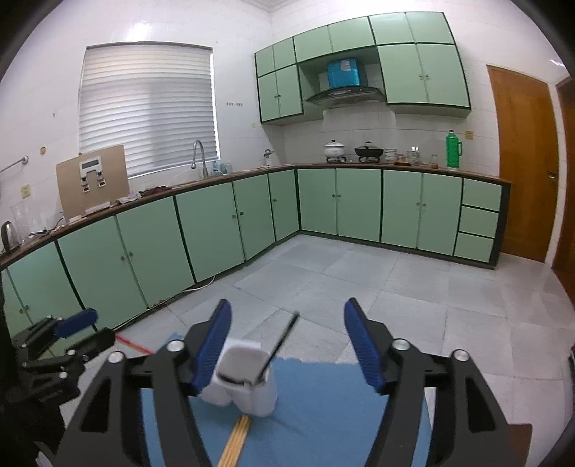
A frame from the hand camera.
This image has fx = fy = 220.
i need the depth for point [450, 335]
Somewhere near 89.5 cm.
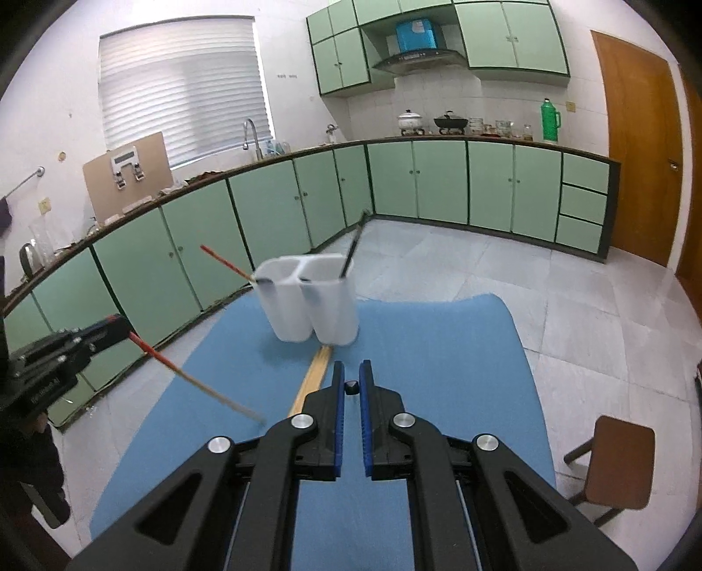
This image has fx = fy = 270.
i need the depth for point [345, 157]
Somewhere near 205.0 cm.
